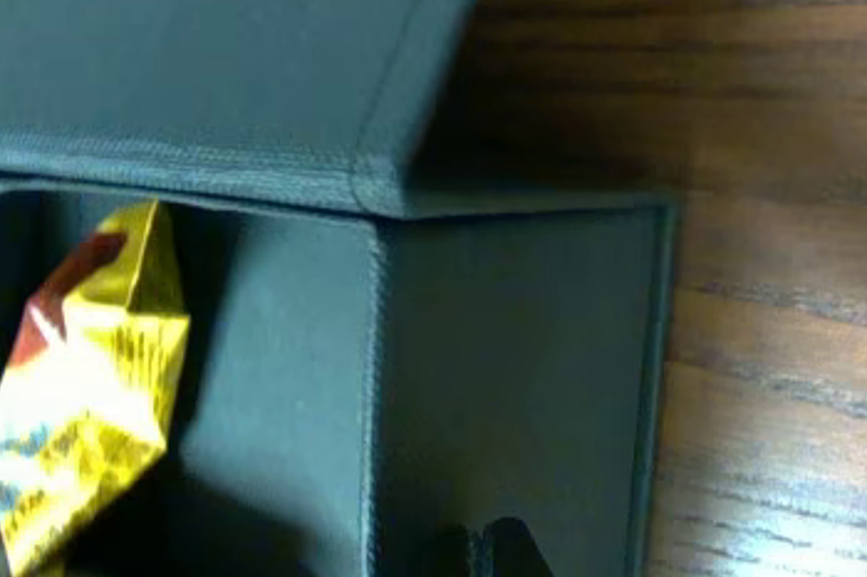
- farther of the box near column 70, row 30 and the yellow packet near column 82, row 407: the yellow packet
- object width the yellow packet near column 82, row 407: 4 cm
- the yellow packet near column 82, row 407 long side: 9 cm
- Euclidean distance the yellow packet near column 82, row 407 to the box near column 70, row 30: 11 cm
